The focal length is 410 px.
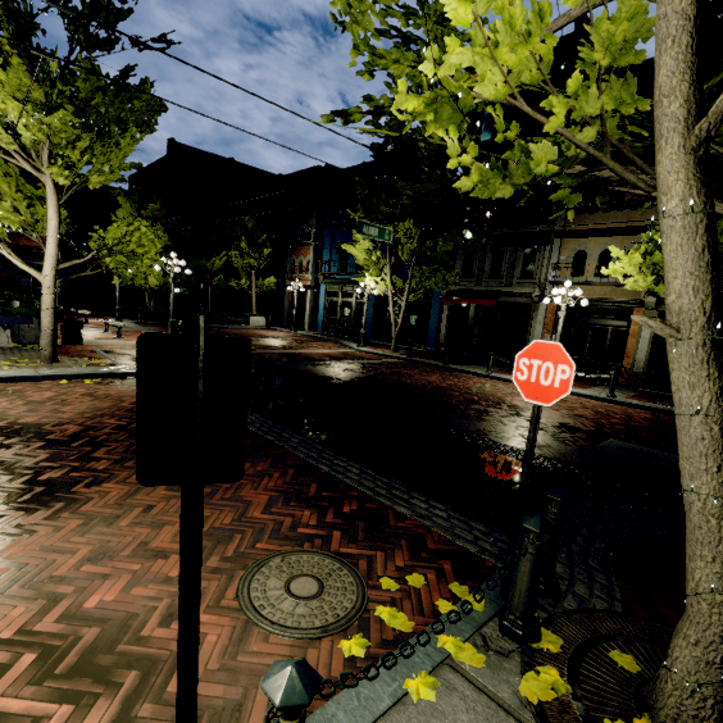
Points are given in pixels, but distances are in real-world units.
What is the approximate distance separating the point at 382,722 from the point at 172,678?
1.27m

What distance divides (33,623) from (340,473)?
11.6 ft

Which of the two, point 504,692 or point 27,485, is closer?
point 504,692

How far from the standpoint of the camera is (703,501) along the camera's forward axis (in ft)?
6.96

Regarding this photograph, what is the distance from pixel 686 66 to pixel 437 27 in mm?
1950

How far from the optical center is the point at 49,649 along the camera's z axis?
7.95 feet

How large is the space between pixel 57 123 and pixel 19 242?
22042 mm

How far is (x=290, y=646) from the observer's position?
266 cm

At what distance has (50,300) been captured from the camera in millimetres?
9848

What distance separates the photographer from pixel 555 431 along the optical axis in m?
9.08

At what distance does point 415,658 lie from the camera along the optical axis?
2.51 metres

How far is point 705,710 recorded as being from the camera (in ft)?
6.91

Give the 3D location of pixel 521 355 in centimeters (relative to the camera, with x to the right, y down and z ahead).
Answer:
(117, -3, 307)

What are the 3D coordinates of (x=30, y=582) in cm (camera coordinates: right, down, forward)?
(-253, 169, 295)

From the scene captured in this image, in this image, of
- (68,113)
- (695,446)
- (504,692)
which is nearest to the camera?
(695,446)

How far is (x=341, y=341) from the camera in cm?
2438

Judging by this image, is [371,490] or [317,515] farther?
[371,490]

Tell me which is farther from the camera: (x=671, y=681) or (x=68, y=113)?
(x=68, y=113)

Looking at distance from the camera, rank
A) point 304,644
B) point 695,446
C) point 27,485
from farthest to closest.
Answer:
point 27,485, point 304,644, point 695,446

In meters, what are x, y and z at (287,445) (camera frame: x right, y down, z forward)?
(-1.19, 1.35, 6.45)

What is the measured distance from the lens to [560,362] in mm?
2827

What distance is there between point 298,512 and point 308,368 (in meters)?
10.0

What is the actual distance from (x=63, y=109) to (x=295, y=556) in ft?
33.5
